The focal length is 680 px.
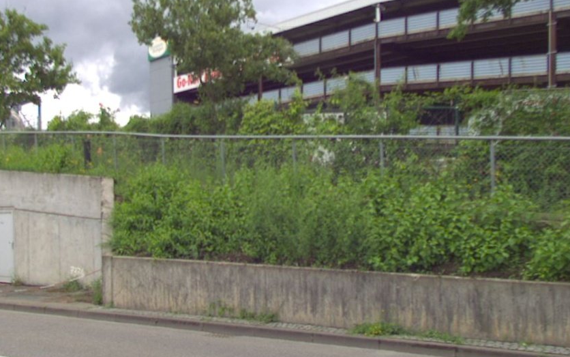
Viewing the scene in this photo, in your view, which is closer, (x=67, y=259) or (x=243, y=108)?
(x=67, y=259)

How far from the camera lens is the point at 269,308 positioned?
35.2ft

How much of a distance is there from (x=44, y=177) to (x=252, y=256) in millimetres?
7544

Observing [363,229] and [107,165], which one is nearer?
[363,229]

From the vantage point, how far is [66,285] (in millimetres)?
15672

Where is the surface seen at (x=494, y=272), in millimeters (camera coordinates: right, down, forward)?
(2763, 1222, 9470)

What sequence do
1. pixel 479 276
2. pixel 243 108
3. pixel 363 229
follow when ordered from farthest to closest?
1. pixel 243 108
2. pixel 363 229
3. pixel 479 276

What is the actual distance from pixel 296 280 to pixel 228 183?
402 centimetres

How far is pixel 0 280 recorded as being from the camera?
1732 cm

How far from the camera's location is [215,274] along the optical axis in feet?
37.1

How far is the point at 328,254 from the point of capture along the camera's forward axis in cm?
1089

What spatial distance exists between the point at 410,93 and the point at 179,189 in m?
5.15

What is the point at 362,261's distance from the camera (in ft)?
34.1

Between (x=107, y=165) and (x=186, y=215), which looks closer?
(x=186, y=215)

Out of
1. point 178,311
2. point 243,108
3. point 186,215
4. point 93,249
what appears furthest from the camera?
point 243,108

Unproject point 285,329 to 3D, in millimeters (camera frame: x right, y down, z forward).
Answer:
(-8, 2141, 9915)

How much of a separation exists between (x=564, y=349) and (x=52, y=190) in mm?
12259

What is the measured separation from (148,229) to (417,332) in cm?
613

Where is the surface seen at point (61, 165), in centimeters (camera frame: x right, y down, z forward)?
(-568, -33, 1682)

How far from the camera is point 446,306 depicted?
9.31m

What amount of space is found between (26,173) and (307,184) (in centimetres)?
844

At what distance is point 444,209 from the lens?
408 inches

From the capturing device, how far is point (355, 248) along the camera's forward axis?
10.6 meters
